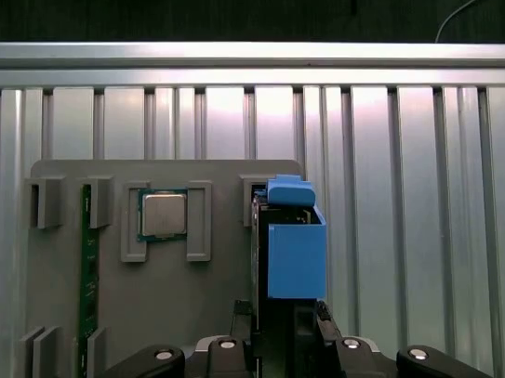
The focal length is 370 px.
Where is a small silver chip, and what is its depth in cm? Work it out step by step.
Location: (164, 210)
Edge pixels: (163, 193), (163, 237)
Span in pixels = 237 - 193 = 44 px
True span ≈ 3.2 cm
Depth = focal length · true span / span in pixels = 370 · 3.2 / 44 = 26.9 cm
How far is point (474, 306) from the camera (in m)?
0.299
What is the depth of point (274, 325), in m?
0.129
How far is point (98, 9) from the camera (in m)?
1.098
